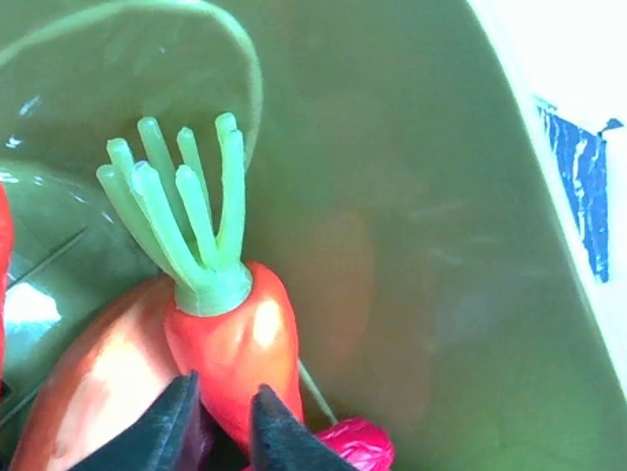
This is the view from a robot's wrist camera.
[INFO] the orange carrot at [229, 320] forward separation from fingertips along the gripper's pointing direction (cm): 2.8
